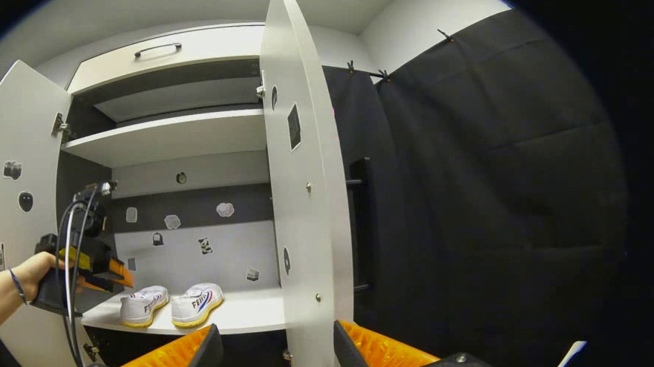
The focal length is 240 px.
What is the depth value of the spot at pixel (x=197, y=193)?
About 60.5 centimetres.
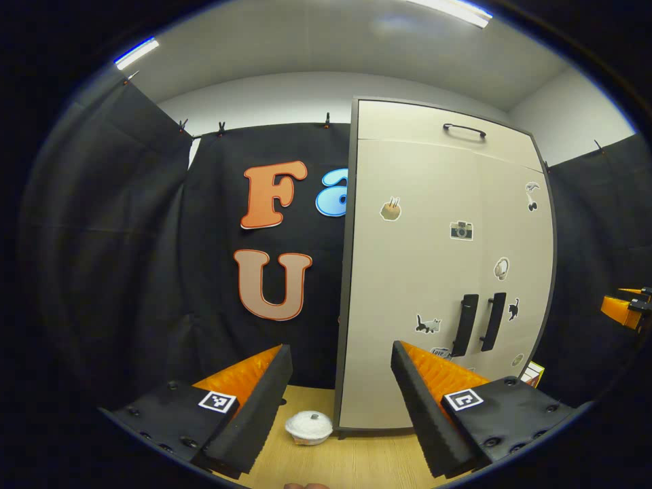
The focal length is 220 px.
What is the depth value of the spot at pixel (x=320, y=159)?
About 88.8 centimetres.
